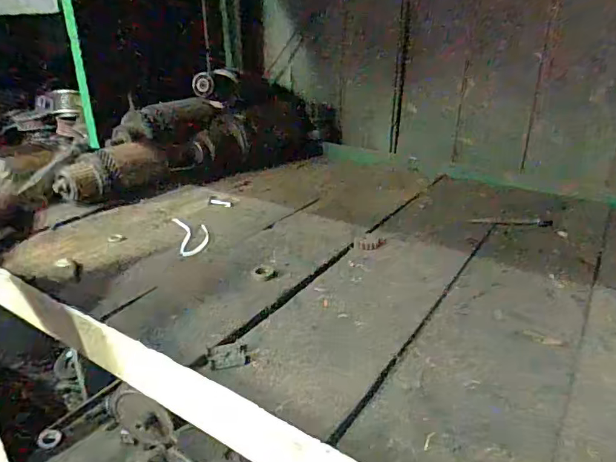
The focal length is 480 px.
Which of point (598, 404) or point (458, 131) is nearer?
point (598, 404)

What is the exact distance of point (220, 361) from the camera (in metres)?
0.284

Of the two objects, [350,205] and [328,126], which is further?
[328,126]

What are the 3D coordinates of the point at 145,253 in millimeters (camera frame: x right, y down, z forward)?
(-141, 19, 419)

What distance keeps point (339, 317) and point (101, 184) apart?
326mm

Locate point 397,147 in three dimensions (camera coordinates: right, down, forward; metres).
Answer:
(0.129, -0.120, 0.694)

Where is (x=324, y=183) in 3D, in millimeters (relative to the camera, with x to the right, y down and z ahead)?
(20, -58, 590)

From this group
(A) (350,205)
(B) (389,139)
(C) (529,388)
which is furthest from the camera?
(B) (389,139)

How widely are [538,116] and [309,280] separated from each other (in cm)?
39.9

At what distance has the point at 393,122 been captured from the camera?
0.690 meters

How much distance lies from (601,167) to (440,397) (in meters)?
0.438

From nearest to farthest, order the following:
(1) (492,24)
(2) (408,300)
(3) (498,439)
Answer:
(3) (498,439) → (2) (408,300) → (1) (492,24)

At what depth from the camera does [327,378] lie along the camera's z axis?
0.272 meters

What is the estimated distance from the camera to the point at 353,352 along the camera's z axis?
291mm

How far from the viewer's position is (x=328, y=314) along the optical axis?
329 millimetres

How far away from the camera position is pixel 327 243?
43.1 cm

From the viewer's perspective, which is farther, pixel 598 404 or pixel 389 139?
pixel 389 139

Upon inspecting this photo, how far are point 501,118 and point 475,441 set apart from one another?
485mm

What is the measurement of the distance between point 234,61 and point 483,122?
1.275 feet

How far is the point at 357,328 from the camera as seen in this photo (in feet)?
1.025

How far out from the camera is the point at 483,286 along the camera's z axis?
14.28 inches

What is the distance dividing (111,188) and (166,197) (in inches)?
2.46

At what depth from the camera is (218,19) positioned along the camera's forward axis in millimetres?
736
